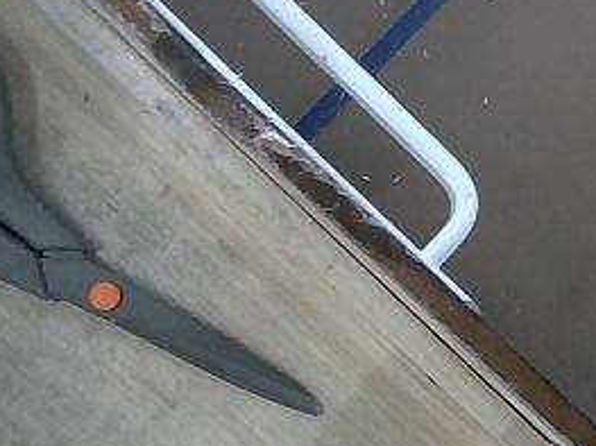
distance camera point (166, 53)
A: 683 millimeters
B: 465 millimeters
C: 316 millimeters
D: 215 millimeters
C
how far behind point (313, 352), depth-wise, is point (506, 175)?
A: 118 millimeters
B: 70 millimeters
A
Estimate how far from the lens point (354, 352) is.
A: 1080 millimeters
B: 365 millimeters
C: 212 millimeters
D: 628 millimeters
B
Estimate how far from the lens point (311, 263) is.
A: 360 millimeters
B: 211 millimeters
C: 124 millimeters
A
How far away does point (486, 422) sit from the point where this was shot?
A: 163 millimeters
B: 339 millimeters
B
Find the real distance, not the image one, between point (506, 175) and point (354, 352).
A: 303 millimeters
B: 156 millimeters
B
